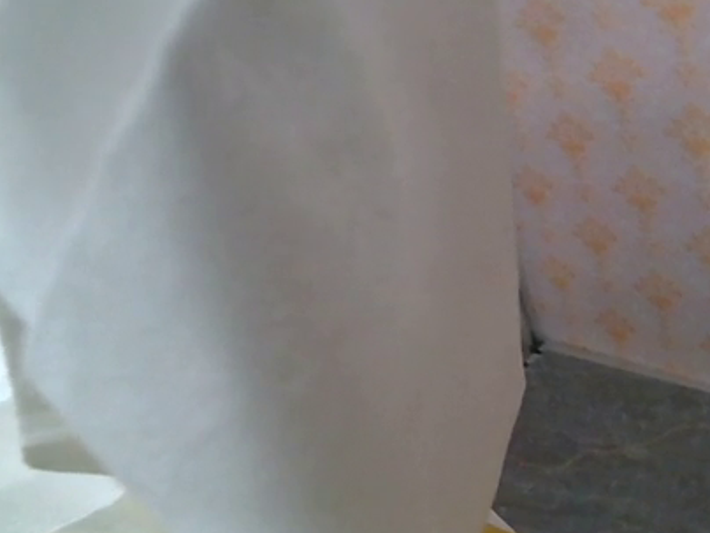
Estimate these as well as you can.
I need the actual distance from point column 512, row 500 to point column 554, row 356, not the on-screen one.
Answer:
0.240 m
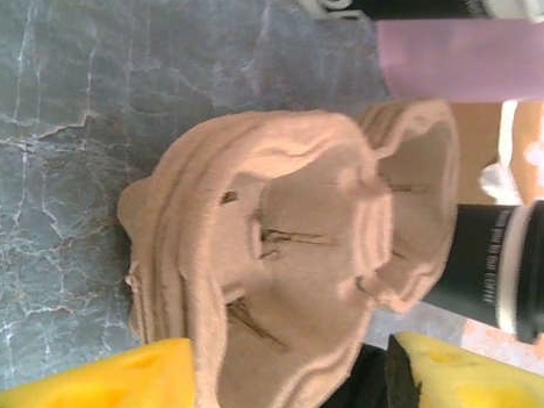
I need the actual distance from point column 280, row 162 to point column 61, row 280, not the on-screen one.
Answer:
0.082 m
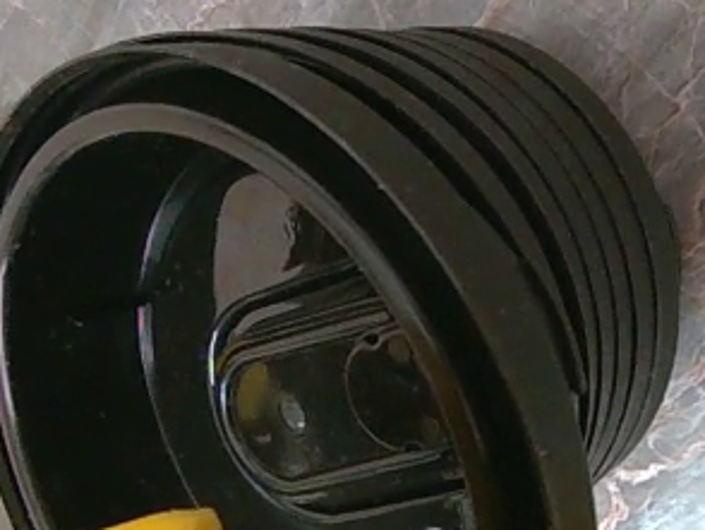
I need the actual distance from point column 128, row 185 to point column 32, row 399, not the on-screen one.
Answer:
0.035 m
